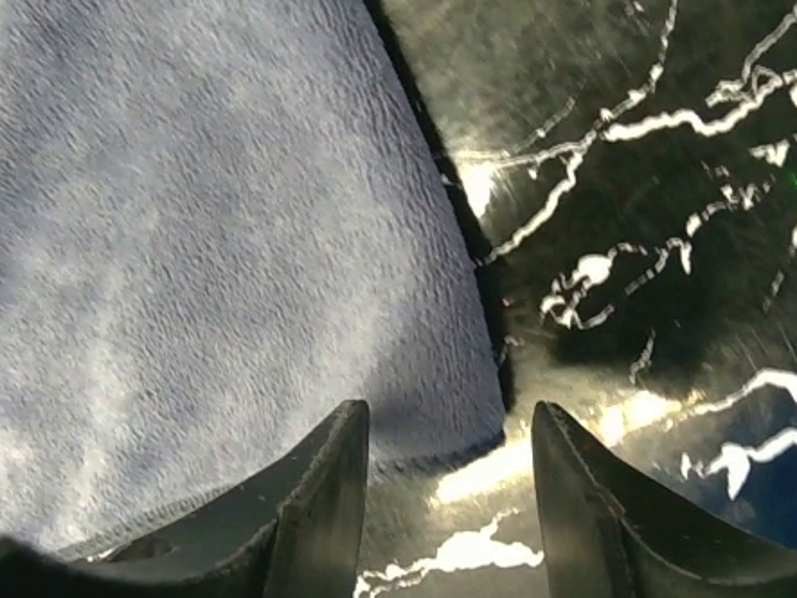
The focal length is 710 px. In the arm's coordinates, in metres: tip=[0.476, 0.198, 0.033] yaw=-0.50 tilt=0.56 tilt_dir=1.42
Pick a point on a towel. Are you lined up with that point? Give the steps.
Towel: pixel (168, 235)
Where the gripper would land: (465, 382)
Error right in the picture ≈ -0.076 m
Error up in the picture ≈ 0.031 m
Picture right, in the arm's axes = (cos(yaw), sin(yaw)) = (cos(-0.50), sin(-0.50)) = (0.878, -0.479)
Picture up, in the arm's axes = (-sin(yaw), cos(yaw)) = (0.479, 0.878)
Move = error right * picture right + error up * picture up = -0.076 * (0.878, -0.479) + 0.031 * (0.479, 0.878) = (-0.052, 0.064) m
New position = tip + move = (0.476, 0.198) + (-0.052, 0.064) = (0.424, 0.262) m
Length of the move = sqrt((-0.052)^2 + 0.064^2) = 0.082 m
Lined up (within 0.02 m)? 0.082 >= 0.02, so no
